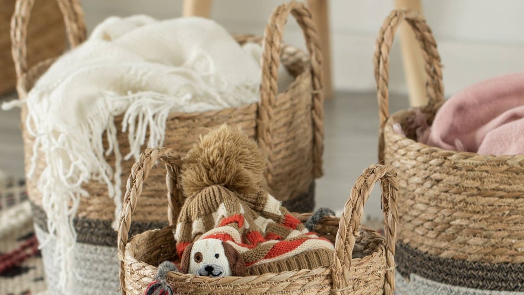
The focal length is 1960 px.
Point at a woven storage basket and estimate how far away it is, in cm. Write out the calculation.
Location: (261, 122)
Edge pixels: (37, 220), (320, 71)
Apparent size = √((320 - 37)² + (220 - 71)²) = 320 px
Real size ≈ 33.8 cm
Distance from the camera = focal length · real size / apparent size = 1960 · 33.8 / 320 = 207.0 cm
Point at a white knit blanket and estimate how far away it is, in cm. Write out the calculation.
Location: (133, 93)
Edge pixels: (27, 173), (221, 26)
Apparent size = √((221 - 27)² + (173 - 26)²) = 243 px
Real size ≈ 25.0 cm
Distance from the camera = focal length · real size / apparent size = 1960 · 25.0 / 243 = 201.6 cm
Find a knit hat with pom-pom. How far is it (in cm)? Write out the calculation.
Location: (242, 208)
Edge pixels: (189, 152), (301, 269)
Apparent size = √((301 - 189)² + (269 - 152)²) = 162 px
Real size ≈ 15.2 cm
Distance from the camera = focal length · real size / apparent size = 1960 · 15.2 / 162 = 183.9 cm
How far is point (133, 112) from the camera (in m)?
1.967
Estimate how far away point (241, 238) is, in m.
1.802
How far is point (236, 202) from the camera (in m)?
1.842
